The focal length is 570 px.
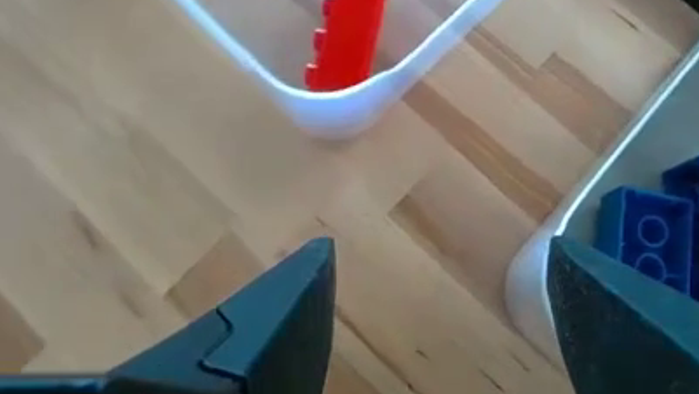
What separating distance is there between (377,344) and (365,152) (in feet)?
0.276

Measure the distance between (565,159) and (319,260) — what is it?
195 millimetres

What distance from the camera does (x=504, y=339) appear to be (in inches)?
9.54

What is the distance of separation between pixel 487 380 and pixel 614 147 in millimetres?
120

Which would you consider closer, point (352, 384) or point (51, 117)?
point (352, 384)

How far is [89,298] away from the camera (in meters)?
0.246

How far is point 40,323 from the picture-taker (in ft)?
0.802

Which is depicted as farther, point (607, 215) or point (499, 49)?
point (499, 49)

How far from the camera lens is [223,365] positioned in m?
0.063

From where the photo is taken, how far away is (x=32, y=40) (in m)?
0.269

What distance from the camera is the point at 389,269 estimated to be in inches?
9.77

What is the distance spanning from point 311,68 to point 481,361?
142 millimetres

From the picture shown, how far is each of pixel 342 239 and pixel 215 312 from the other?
0.572ft

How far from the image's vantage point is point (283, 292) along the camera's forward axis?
0.083 metres

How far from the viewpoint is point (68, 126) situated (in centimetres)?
26.1

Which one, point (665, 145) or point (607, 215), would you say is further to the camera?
point (665, 145)

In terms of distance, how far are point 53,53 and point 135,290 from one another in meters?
0.117

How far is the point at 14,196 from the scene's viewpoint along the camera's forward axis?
25.5 cm

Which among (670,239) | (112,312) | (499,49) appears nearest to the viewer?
(670,239)

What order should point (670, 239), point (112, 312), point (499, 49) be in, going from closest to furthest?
point (670, 239) → point (112, 312) → point (499, 49)

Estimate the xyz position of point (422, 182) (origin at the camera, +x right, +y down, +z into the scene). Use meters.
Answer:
(0.034, -0.007, 0.256)

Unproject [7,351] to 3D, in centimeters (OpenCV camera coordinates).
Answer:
(-13.7, 6.2, 24.2)

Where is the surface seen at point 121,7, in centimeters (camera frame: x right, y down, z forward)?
(-10.8, -9.0, 27.2)
